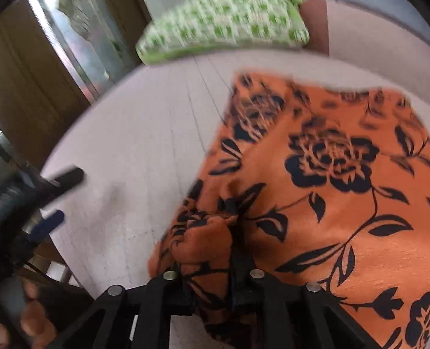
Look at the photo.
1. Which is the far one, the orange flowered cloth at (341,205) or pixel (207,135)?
Pixel (207,135) is the farther one.
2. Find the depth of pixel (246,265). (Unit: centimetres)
8.0 cm or so.
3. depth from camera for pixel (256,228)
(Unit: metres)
The camera is 0.106 m from pixel (256,228).
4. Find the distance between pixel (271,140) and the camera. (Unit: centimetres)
14.0 cm.
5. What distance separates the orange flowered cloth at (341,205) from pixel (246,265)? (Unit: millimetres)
Roughly 71 mm.
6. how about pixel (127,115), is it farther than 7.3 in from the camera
Yep
